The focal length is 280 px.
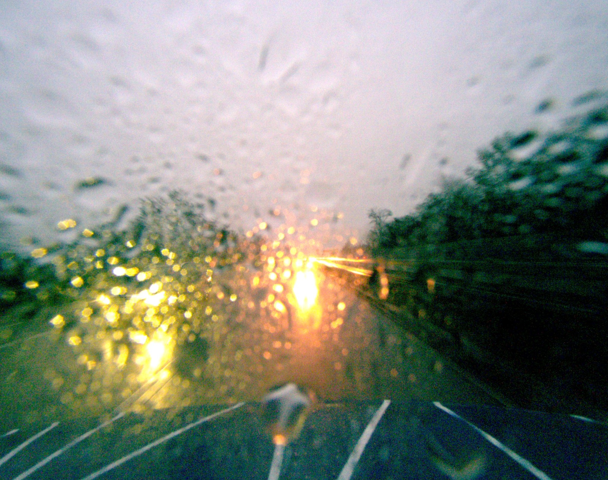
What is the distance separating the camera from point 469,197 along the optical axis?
37.6m

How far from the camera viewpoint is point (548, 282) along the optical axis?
4.06 metres

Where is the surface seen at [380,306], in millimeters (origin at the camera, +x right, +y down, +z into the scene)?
(2353, 2061, 8669)

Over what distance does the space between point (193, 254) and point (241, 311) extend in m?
26.8

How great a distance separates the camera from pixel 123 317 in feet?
21.7

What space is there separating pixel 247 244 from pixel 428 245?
112 ft

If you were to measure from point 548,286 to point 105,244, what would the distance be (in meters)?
29.9

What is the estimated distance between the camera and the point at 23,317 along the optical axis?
28.6ft

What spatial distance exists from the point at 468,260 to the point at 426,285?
29.8 m

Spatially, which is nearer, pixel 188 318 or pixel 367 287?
pixel 188 318

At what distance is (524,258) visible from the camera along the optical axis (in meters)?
23.3

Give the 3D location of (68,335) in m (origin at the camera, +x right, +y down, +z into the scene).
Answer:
(-5.61, 2.28, 6.34)

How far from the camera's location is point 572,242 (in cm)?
2063

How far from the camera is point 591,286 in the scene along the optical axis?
3531mm

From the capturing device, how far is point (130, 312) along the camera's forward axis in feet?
22.0

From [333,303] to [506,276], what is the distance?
5.42 meters

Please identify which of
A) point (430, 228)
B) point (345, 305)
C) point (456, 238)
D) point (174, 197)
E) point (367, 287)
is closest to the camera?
point (345, 305)

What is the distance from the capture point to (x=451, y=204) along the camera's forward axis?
3825 centimetres

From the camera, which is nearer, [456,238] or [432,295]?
[432,295]

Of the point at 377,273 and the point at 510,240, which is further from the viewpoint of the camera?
the point at 510,240

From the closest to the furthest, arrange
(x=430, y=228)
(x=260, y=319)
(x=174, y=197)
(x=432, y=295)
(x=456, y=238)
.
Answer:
(x=432, y=295), (x=260, y=319), (x=174, y=197), (x=456, y=238), (x=430, y=228)

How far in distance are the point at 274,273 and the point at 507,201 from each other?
27.7 m

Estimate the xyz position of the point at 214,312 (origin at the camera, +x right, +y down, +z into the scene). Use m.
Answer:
(-2.86, 2.31, 8.76)
